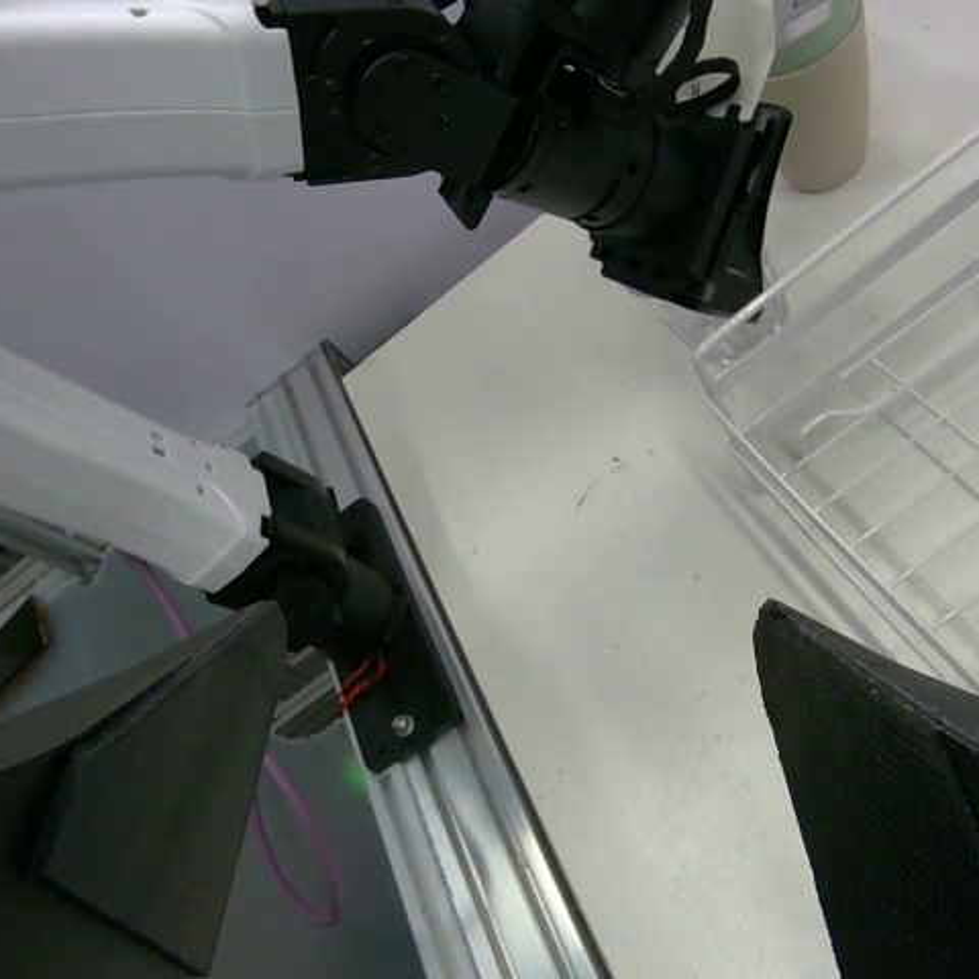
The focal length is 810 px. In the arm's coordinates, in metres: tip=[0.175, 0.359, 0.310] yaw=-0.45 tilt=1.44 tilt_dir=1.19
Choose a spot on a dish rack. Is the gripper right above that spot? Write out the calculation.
Dish rack: pixel (947, 406)
Going straight down, the gripper lands at: (817, 830)
Error right in the picture ≈ 0.108 m
Error up in the picture ≈ 0.207 m
Picture right, in the arm's axes = (cos(yaw), sin(yaw)) = (cos(-0.45), sin(-0.45)) = (0.900, -0.435)
Picture up, in the arm's axes = (-sin(yaw), cos(yaw)) = (0.435, 0.900)
Move = error right × picture right + error up × picture up = 0.108 × (0.900, -0.435) + 0.207 × (0.435, 0.900) = (0.187, 0.139) m
Goal = tip + move = (0.175, 0.359) + (0.187, 0.139) = (0.362, 0.498) m
Length of the move = √(0.187² + 0.139²) = 0.233 m
Lined up (within 0.02 m)? 0.233 ≥ 0.02, so no
